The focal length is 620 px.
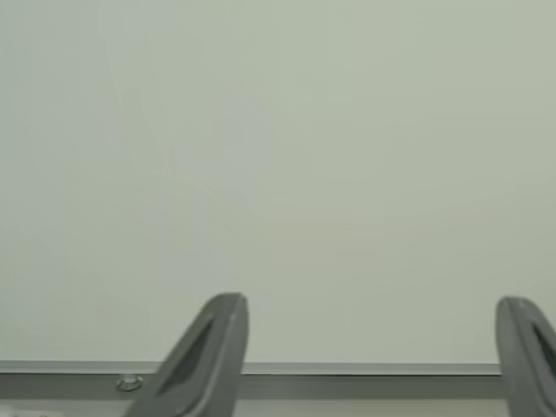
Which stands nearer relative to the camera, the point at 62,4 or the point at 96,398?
the point at 62,4

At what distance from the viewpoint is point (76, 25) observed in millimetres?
741

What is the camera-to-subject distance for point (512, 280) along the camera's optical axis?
84.9 centimetres

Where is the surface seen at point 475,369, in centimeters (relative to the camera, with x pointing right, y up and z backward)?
(29.9, -24.2, -89.4)

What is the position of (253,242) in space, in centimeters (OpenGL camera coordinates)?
(-2.9, -4.6, -82.8)

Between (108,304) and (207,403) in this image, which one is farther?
(108,304)

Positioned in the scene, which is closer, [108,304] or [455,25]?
[455,25]

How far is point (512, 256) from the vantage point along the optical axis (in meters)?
0.839

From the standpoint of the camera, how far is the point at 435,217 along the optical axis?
81.9 centimetres

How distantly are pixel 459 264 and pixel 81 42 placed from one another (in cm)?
54.4

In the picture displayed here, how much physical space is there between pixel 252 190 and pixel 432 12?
30.3 centimetres

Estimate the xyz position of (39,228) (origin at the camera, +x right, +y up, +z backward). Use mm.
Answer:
(-294, -28, -816)

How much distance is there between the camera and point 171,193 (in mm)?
804

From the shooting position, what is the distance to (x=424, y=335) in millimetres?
878

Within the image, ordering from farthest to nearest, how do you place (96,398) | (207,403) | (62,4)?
(96,398) → (62,4) → (207,403)

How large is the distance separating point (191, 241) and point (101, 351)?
0.211 m

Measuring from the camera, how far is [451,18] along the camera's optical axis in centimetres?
74.0

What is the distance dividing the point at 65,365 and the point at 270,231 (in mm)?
349

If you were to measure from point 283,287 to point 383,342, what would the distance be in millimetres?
172

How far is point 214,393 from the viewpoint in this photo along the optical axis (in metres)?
0.084

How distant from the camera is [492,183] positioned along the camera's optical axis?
2.640ft

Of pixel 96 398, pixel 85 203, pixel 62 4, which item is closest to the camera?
pixel 62 4

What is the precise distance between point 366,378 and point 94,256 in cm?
45.7
